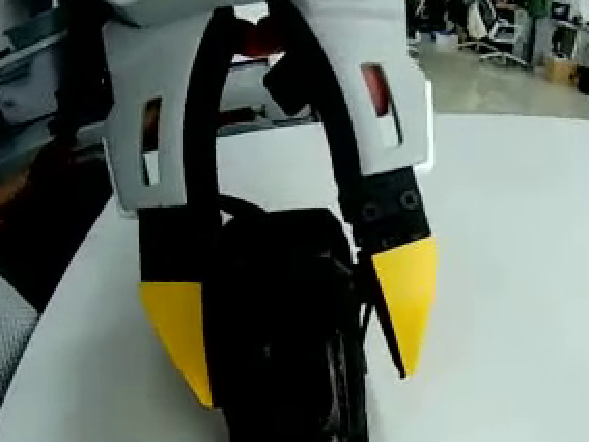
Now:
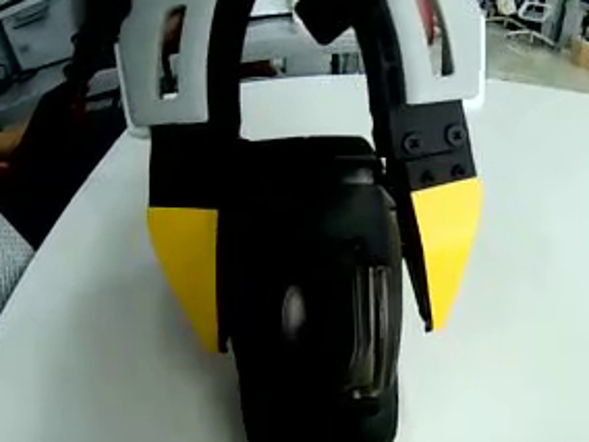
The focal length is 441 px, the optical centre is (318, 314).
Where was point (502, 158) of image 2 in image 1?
[477, 185]
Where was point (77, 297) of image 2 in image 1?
[82, 352]
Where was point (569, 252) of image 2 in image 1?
[543, 274]
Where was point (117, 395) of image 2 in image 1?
[127, 441]
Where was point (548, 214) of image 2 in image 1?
[521, 240]
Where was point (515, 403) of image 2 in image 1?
[496, 422]
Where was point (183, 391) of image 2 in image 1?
[188, 434]
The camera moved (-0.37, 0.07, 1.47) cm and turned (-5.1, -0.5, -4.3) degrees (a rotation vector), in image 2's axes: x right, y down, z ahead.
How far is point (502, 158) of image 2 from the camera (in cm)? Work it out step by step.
Match in image 1: (477, 185)
Lens distortion: too large to triangulate
Depth: about 28.3 cm
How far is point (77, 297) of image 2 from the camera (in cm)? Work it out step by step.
Match in image 1: (82, 352)
Lens distortion: too large to triangulate
Depth: about 20.0 cm
